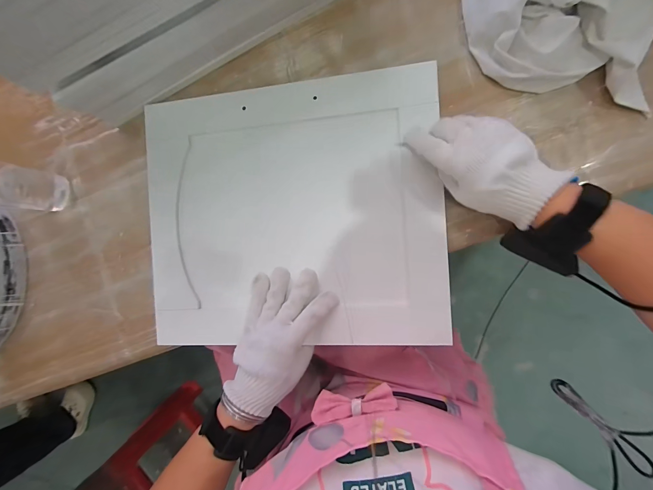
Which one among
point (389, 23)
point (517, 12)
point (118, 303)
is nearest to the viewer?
point (517, 12)

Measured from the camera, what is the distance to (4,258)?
1.402 ft

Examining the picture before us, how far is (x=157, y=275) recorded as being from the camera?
0.397 metres

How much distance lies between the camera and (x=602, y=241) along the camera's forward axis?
24.0 centimetres

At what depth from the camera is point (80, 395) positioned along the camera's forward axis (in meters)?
1.285

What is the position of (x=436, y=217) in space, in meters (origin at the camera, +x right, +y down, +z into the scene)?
(0.131, -0.033, 0.341)

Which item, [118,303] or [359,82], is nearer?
[359,82]

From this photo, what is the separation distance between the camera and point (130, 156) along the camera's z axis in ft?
1.367

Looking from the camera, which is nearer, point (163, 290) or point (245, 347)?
point (245, 347)

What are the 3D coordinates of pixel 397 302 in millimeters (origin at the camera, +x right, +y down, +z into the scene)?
(87, 70, 351)

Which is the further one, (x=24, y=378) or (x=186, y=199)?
(x=24, y=378)

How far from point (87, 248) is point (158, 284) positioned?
137 millimetres

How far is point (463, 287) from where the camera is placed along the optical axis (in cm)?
109.0

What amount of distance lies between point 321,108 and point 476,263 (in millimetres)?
940

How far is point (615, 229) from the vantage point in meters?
0.236

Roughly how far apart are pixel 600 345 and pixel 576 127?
2.890 feet

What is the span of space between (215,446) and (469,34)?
0.550 m

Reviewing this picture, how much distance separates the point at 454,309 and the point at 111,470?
120.3cm

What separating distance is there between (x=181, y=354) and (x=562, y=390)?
4.430 feet

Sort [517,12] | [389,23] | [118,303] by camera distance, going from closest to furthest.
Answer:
[517,12], [389,23], [118,303]

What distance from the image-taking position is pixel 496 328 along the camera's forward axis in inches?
41.26

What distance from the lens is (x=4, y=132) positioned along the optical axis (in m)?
0.547

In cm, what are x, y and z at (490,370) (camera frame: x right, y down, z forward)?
(59.4, 45.2, 103.7)
